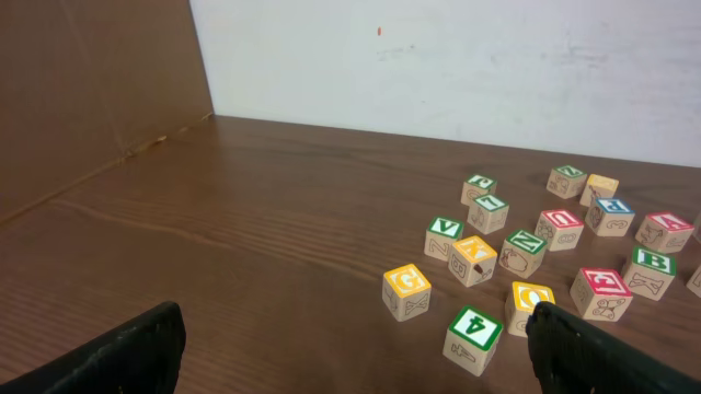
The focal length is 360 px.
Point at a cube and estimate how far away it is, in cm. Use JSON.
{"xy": [475, 328], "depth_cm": 25.3}
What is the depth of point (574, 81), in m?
0.51
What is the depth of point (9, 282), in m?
0.34
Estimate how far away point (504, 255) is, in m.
0.34
